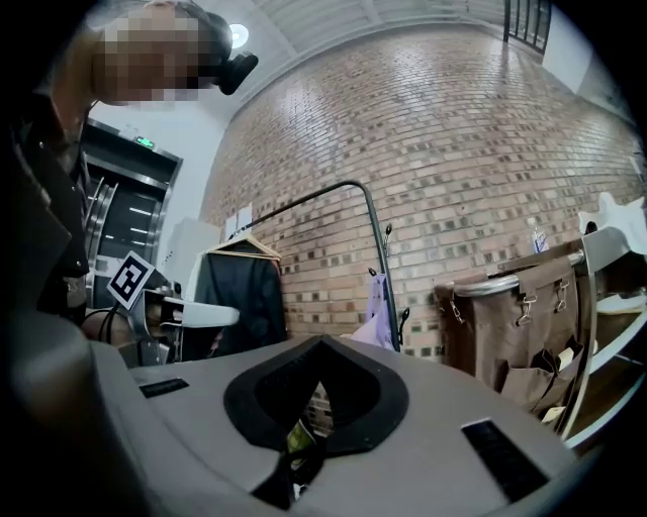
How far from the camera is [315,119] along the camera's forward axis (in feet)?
3.70

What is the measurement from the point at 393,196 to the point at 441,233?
307 mm

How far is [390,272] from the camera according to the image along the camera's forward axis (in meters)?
0.70

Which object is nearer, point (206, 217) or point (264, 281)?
point (264, 281)

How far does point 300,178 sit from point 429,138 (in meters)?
0.90

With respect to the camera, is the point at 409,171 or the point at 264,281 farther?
the point at 264,281

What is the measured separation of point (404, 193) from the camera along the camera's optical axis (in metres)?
0.71

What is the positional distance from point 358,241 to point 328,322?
0.47 meters

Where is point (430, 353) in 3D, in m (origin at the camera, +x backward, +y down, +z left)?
(-0.547, 0.439, -0.488)

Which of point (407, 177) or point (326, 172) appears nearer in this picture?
point (407, 177)

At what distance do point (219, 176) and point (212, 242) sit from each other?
1.24m

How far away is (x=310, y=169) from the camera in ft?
3.39

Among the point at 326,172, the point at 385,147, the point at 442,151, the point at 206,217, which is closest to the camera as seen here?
the point at 442,151

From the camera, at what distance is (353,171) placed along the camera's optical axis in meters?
0.87

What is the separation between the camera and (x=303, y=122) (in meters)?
1.20

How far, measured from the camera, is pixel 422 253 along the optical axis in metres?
0.64

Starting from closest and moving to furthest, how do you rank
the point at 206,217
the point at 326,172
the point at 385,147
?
the point at 385,147 < the point at 326,172 < the point at 206,217

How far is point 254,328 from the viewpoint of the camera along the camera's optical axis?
2.555ft

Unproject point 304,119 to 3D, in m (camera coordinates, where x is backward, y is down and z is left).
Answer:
(-1.201, -1.372, 0.183)

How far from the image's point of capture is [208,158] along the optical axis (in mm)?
2210

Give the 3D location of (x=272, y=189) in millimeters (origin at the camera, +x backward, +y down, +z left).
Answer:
(-1198, -585, 432)

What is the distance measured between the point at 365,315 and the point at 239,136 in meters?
3.02

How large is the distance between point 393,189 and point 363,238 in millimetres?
321
